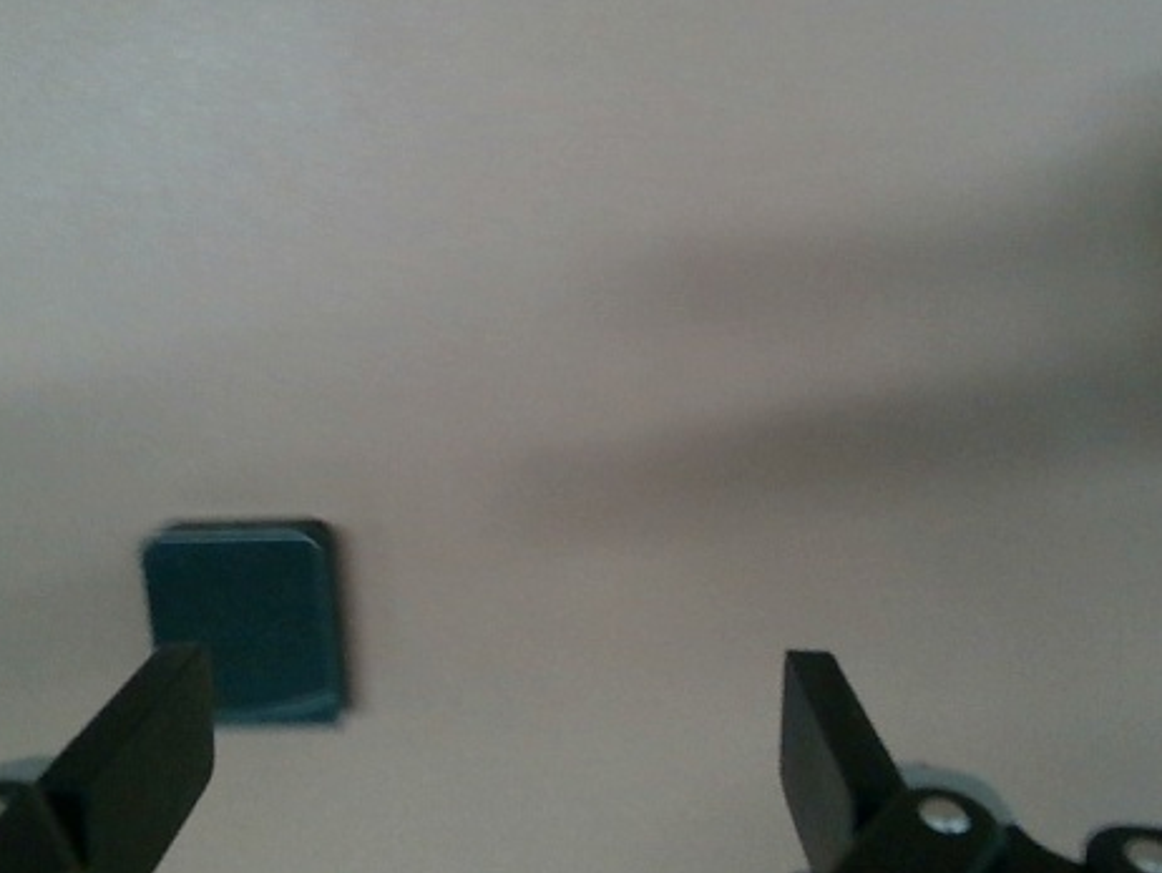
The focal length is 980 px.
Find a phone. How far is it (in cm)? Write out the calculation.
Location: (252, 615)
Opposite edges: (151, 630), (344, 617)
Span in the image = √((344 − 151)² + (630 − 617)²) = 193 px
Actual span ≈ 7.6 cm
Depth = focal length × actual span / span in the image = 980 × 7.6 / 193 = 38.6 cm
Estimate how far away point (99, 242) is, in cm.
36.9
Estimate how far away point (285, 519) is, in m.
0.382
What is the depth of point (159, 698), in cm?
13.1
